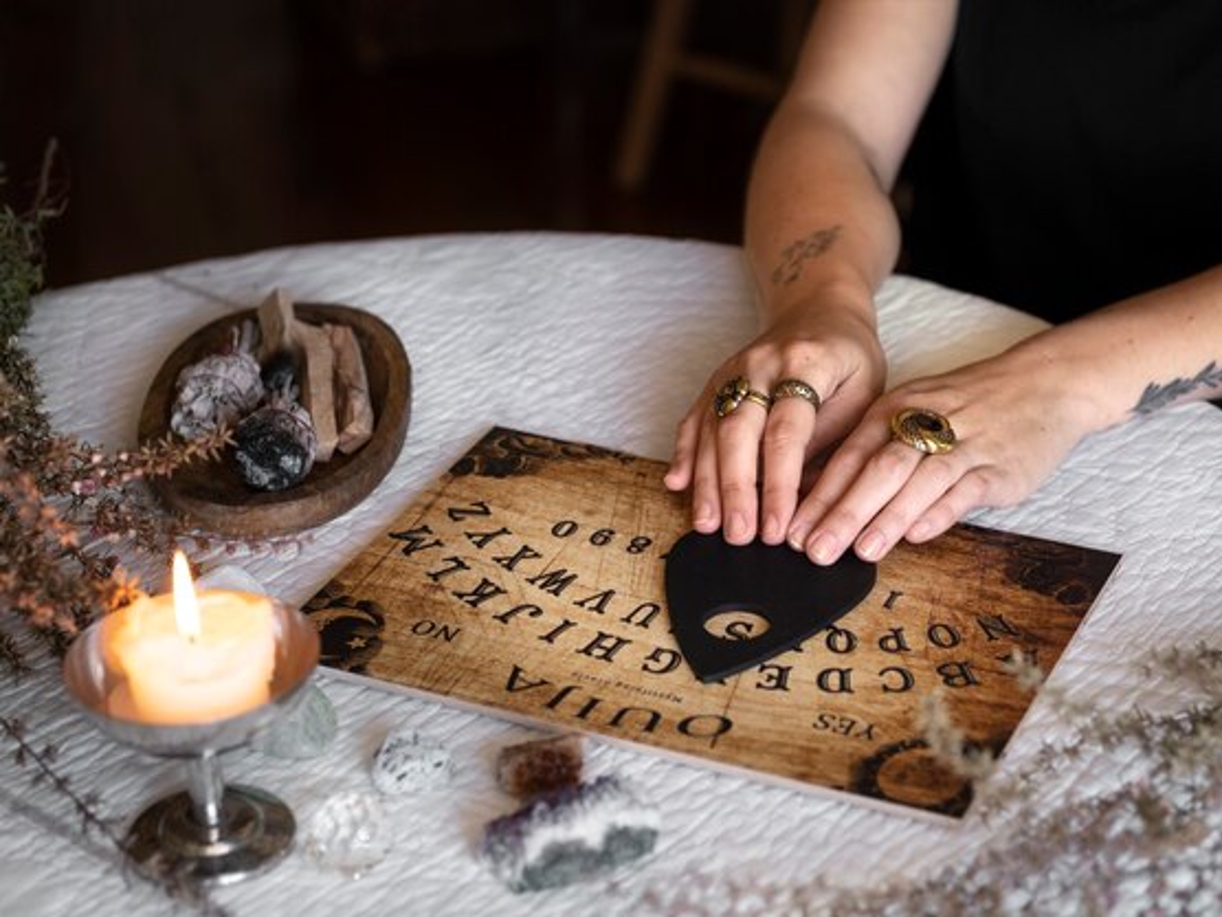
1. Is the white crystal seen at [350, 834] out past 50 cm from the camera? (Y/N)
Y
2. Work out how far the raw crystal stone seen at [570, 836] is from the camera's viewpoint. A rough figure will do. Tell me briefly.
Looks like 99 cm.
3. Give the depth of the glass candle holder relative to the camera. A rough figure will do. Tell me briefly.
The depth is 100 cm.
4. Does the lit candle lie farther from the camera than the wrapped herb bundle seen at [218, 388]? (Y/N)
N
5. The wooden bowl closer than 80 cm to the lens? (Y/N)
N
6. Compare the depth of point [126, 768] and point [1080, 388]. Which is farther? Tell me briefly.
The farther one is point [1080, 388].
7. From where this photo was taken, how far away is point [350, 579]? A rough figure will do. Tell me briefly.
The camera is 117 cm from point [350, 579].
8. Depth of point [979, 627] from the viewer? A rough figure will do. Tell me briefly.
Approximately 114 cm.
